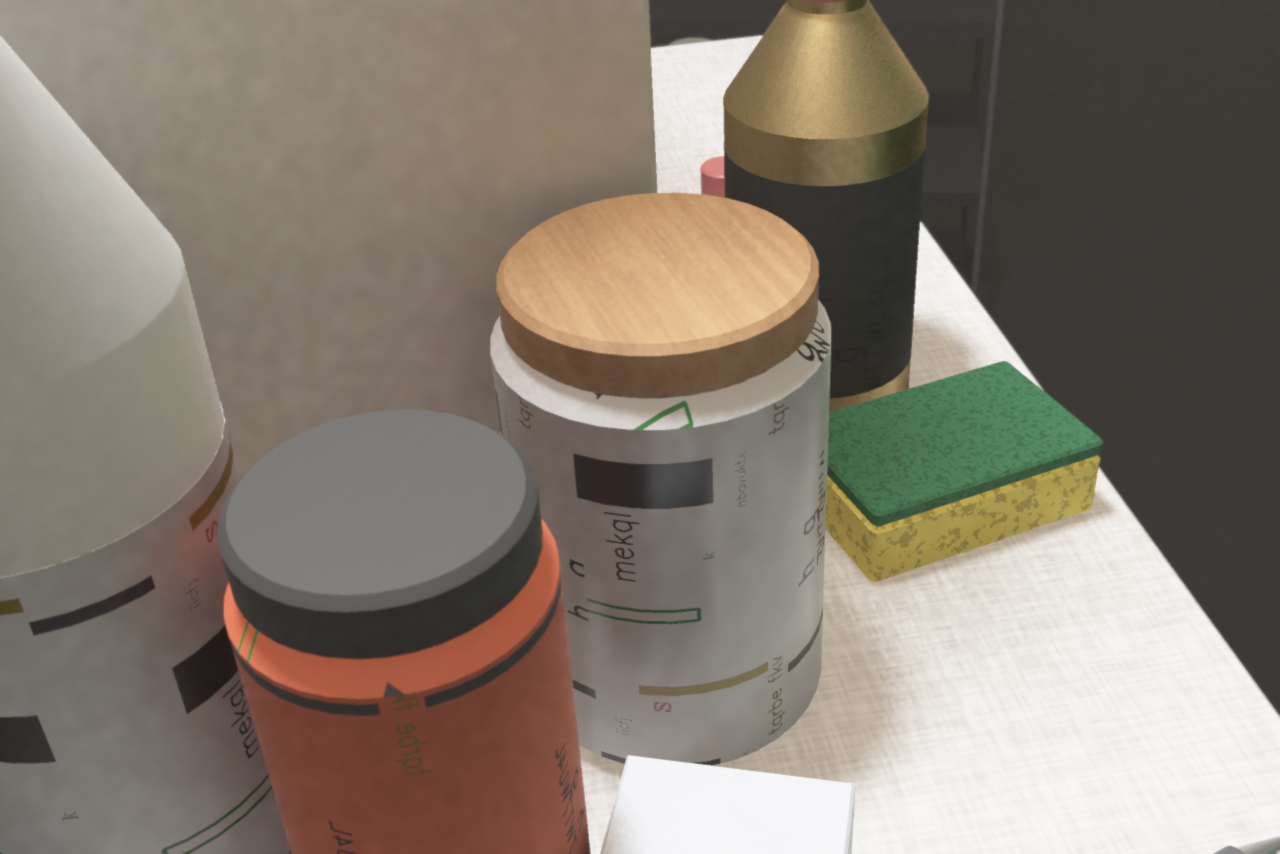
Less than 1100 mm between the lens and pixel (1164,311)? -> No.
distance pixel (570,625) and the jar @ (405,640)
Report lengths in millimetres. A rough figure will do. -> Approximately 137 mm.
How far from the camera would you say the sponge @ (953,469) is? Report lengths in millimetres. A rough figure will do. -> Approximately 469 mm.
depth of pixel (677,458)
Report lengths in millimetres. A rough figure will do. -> Approximately 343 mm.
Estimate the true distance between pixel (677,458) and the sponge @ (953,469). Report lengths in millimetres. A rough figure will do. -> Approximately 156 mm.
